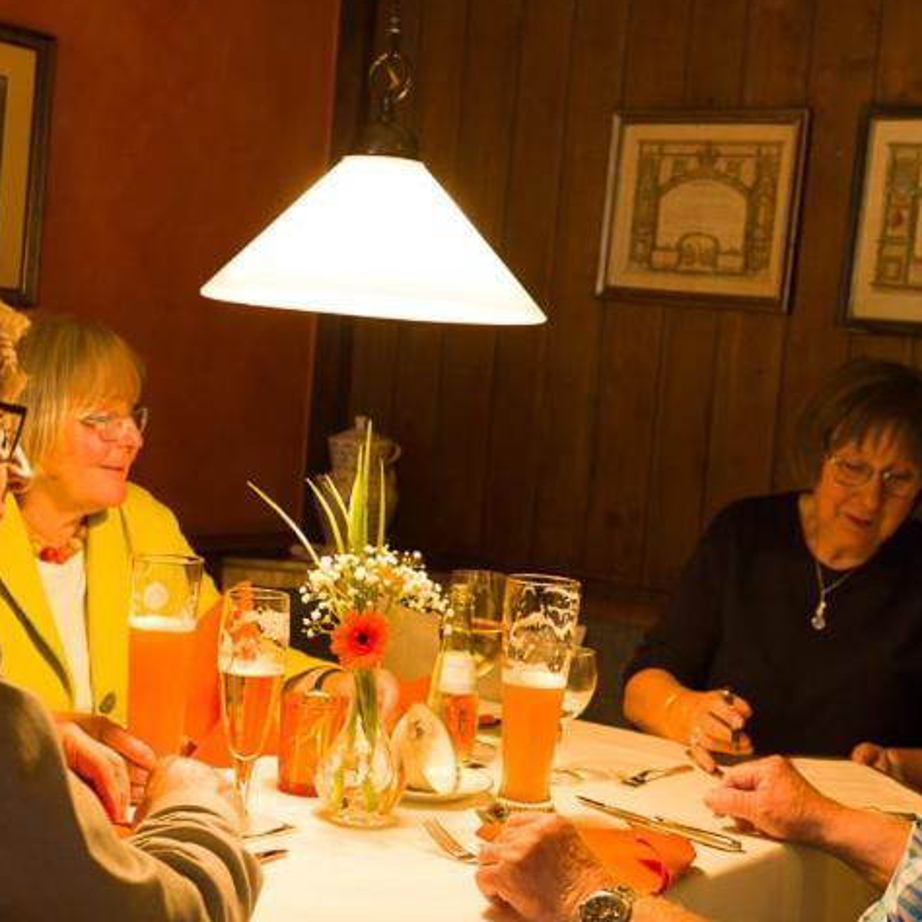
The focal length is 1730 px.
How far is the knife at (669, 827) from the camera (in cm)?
186.0
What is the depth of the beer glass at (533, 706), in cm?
186.9
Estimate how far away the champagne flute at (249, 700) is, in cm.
174.7
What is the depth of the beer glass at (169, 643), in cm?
185.4
